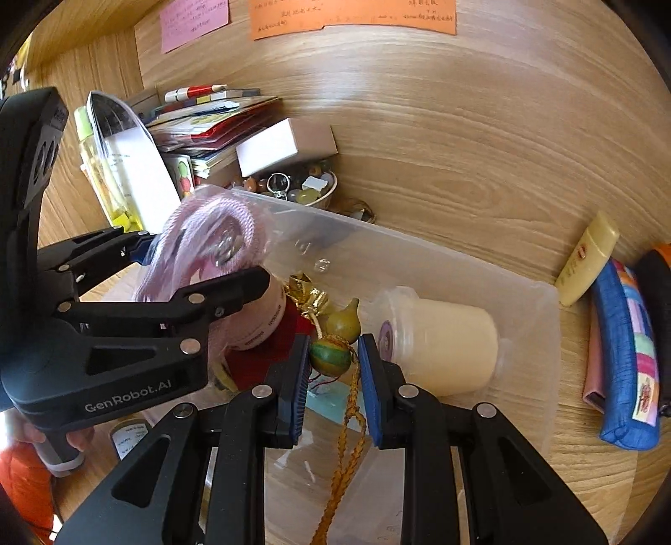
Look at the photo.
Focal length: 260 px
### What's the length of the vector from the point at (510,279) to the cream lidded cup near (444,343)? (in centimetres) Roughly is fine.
A straight line from the point at (510,279) to the cream lidded cup near (444,343) would be 6 centimetres long.

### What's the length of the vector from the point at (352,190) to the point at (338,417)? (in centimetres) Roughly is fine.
A straight line from the point at (352,190) to the point at (338,417) would be 23 centimetres long.

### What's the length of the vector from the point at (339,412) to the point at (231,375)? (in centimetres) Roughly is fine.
A straight line from the point at (339,412) to the point at (231,375) would be 7 centimetres long.

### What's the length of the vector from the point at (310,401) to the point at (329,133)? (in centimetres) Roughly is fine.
A straight line from the point at (310,401) to the point at (329,133) would be 24 centimetres long.

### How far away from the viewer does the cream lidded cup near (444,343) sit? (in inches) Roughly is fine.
From the lens, the cream lidded cup near (444,343) is about 4 inches away.

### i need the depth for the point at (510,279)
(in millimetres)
From the viewpoint of this photo, the point at (510,279) is 122 millimetres away.

